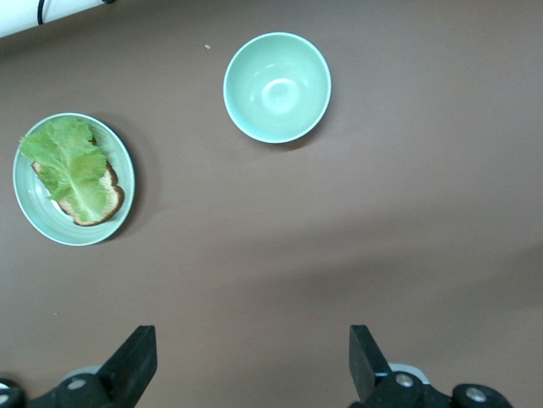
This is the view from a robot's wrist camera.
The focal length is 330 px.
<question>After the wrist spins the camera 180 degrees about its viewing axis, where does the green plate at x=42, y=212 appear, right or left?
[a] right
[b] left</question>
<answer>[a]</answer>
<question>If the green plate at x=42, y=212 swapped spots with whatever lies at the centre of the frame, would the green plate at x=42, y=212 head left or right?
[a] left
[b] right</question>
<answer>[b]</answer>
